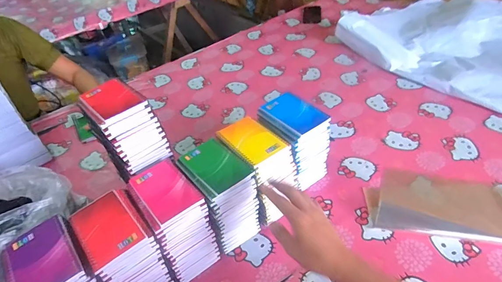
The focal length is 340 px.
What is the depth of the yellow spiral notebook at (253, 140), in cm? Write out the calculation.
Edges: (216, 132), (290, 148)
True size ~ 14.7 cm
Size in pixels = sqrt((290 - 216)**2 + (148 - 132)**2) = 76 px
Distance = focal length * true size / size in pixels = 340 * 14.7 / 76 = 65.8 cm
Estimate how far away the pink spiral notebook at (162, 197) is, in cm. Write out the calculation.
Edges: (149, 167), (181, 212)
True size ~ 9.6 cm
Size in pixels = sqrt((181 - 149)**2 + (212 - 167)**2) = 55 px
Distance = focal length * true size / size in pixels = 340 * 9.6 / 55 = 59.3 cm
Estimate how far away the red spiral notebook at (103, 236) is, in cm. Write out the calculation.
Edges: (81, 247), (136, 212)
True size ~ 10.2 cm
Size in pixels = sqrt((136 - 81)**2 + (247 - 212)**2) = 65 px
Distance = focal length * true size / size in pixels = 340 * 10.2 / 65 = 53.4 cm
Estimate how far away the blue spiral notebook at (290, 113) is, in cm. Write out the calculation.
Edges: (258, 110), (330, 118)
True size ~ 15.1 cm
Size in pixels = sqrt((330 - 258)**2 + (118 - 110)**2) = 72 px
Distance = focal length * true size / size in pixels = 340 * 15.1 / 72 = 71.3 cm
